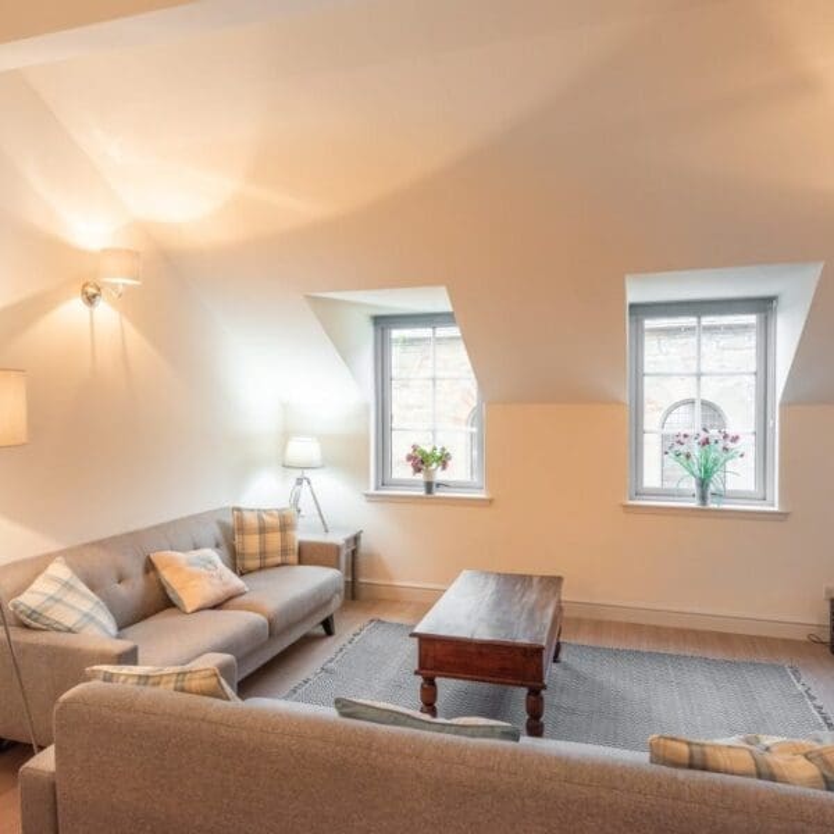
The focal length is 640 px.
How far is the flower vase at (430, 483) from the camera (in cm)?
458.6
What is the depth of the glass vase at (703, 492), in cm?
402.7
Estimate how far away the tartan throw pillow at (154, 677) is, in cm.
158.2
